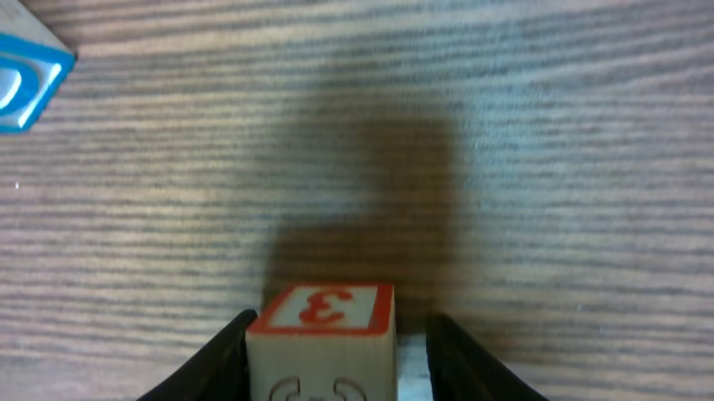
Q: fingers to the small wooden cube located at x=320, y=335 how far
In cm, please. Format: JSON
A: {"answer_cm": 2.6}
